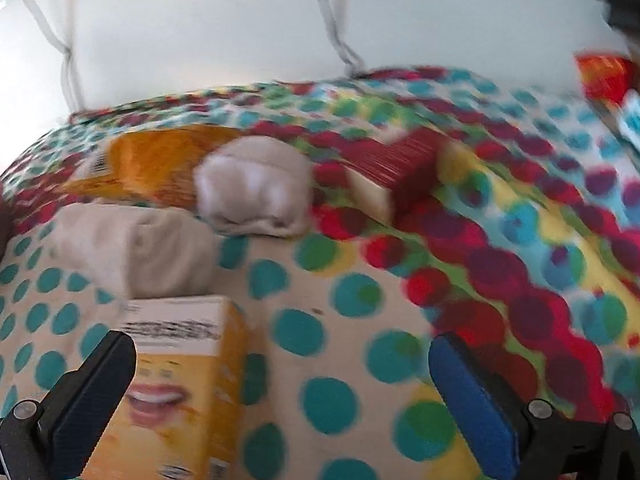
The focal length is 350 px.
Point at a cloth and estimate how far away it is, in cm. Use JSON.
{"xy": [253, 184], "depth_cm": 17.8}
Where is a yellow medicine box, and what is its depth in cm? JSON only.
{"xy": [167, 444], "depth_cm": 9.8}
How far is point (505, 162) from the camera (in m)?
0.197
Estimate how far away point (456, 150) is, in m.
0.194
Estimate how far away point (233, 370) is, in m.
0.129
